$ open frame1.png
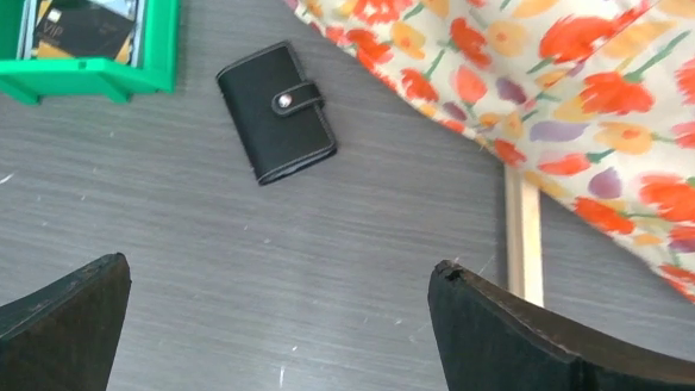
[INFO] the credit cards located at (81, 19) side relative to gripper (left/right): Left.
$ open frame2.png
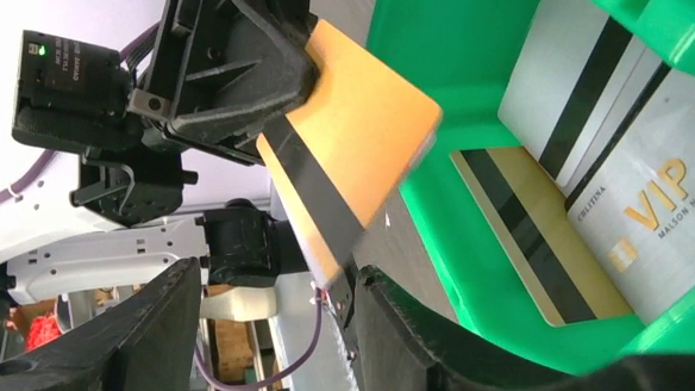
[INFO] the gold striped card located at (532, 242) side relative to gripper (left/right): Right.
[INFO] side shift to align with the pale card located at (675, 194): Right 4.8 inches.
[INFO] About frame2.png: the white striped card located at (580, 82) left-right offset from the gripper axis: Right 4.5 inches.
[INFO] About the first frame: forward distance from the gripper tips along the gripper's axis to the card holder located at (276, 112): 10.2 inches.
